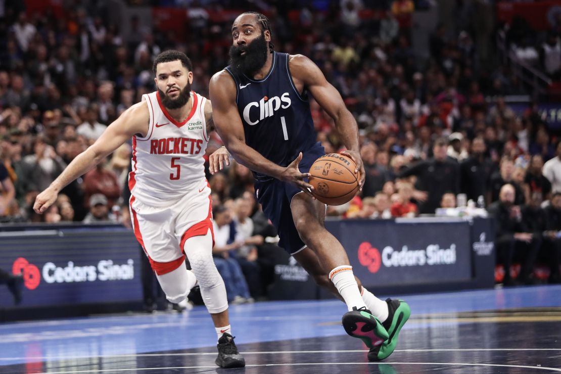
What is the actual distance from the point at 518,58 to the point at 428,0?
10.8ft

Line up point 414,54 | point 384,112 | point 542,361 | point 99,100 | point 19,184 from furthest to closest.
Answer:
point 414,54, point 384,112, point 99,100, point 19,184, point 542,361

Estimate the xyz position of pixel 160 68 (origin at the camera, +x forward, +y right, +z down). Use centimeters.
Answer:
(676, -90, -88)

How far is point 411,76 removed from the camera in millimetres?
22797

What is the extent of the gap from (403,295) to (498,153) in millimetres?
6647

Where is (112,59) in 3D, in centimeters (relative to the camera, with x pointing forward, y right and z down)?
(1823, -339, -257)

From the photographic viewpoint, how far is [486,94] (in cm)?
2389

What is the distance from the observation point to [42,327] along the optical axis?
34.4 ft

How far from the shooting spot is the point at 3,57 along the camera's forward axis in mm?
17391

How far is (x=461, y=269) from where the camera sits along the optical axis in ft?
48.4

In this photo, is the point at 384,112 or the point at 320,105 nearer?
the point at 320,105

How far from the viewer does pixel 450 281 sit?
1456 centimetres

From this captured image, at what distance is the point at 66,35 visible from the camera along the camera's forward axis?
1805cm

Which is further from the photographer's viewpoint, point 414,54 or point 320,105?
point 414,54

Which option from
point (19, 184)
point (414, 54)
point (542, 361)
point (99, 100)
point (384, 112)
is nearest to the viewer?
point (542, 361)

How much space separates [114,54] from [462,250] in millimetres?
8066

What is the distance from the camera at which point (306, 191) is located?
19.8 feet

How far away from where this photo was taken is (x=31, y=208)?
11.9 meters

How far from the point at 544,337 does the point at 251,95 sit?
3123 mm

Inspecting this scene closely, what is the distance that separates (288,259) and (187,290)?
6.44 meters

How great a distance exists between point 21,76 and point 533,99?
13956mm

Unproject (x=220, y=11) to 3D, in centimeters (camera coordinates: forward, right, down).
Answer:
(2338, -156, -454)

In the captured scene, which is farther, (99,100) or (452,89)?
(452,89)
